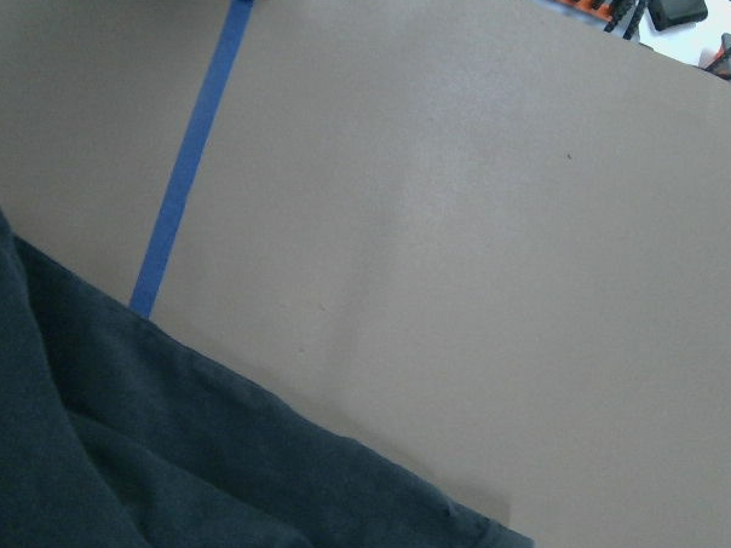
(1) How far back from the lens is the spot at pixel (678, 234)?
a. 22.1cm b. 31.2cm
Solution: b. 31.2cm
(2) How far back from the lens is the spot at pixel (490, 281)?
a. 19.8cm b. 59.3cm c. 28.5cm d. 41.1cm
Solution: c. 28.5cm
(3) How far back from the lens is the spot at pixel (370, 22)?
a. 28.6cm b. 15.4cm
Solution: a. 28.6cm
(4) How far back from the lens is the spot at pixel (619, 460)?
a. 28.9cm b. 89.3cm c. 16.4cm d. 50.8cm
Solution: a. 28.9cm
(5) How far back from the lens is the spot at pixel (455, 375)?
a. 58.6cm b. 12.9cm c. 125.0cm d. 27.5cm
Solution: d. 27.5cm
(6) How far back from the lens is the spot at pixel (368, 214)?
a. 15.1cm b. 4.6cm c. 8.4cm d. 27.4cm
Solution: d. 27.4cm
